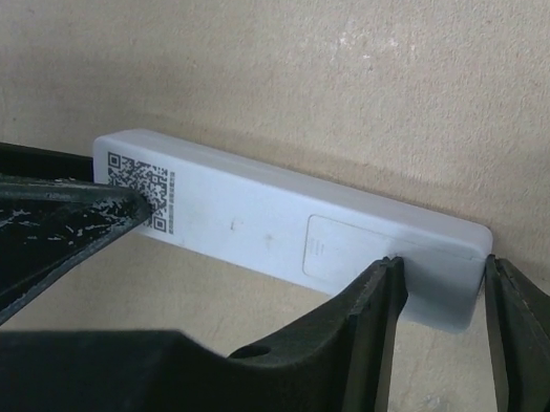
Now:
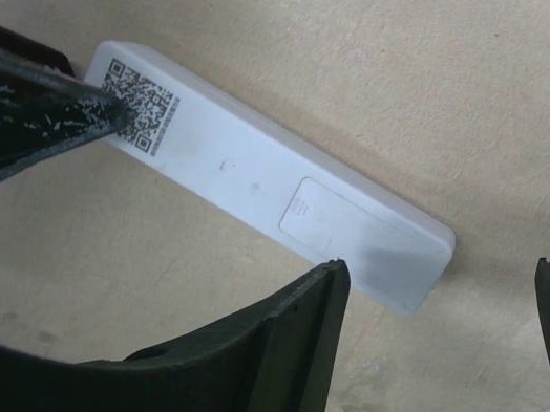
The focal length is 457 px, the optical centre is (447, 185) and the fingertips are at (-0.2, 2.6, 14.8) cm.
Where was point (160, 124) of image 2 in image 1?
[166, 201]
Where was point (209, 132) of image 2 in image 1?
[210, 197]
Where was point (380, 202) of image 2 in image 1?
[397, 223]
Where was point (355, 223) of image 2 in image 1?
[376, 249]
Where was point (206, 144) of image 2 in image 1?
[211, 208]
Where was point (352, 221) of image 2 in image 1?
[372, 248]
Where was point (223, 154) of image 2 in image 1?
[229, 214]
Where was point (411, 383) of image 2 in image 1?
out of view
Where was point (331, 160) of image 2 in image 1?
[343, 191]
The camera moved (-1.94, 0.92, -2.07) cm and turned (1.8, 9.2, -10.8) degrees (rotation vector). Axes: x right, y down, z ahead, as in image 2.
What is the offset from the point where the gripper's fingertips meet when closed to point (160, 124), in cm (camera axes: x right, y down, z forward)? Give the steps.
Match in image 1: (166, 201)
Lens distortion: small
Corrected for the turn = (166, 201) rotated by (-1.8, -9.2, 10.8) degrees = (54, 151)
Shift in x = 54 - 160 = -106 px
Pixels from centre = 54 - 447 = -393 px
Depth = (focal length * move right - pixels from centre * move ahead) / shift = (457 * (-1.94) - (-393) * (-2.07)) / (-106) = (-886.58 - 813.51) / (-106) = -1700.09 / (-106) = 16.0 cm
Right of the camera: about -10.2 cm
Down from the camera: about -2.2 cm
Offset = (right, down, depth) - fingertips = (-10.2, -2.2, 16.0) - (-0.2, 2.6, 14.8) = (-10.0, -4.8, 1.2) cm
If I closed now, would that point be between the fingertips? no
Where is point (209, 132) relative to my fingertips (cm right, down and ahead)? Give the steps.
Match in image 1: (210, 197)
Lens distortion: small
Corrected for the turn = (210, 197) rotated by (-1.8, -9.2, 10.8) degrees = (109, 157)
Shift in x = 109 - 209 = -100 px
Pixels from centre = 109 - 447 = -338 px
Depth = (focal length * move right - pixels from centre * move ahead) / shift = (457 * (-1.94) - (-338) * (-2.07)) / (-100) = (-886.58 - 699.66) / (-100) = -1586.24 / (-100) = 15.9 cm
Right of the camera = (x - centre x) * depth / focal length = (209 - 447) * 15.9 / 457 = -8.3 cm
Down from the camera = (y - centre y) * depth / focal length = (132 - 185) * 15.9 / 457 = -1.8 cm
Offset = (right, down, depth) - fingertips = (-8.3, -1.8, 15.9) - (-0.2, 2.6, 14.8) = (-8.1, -4.4, 1.1) cm
If I closed now, would that point be between the fingertips? no
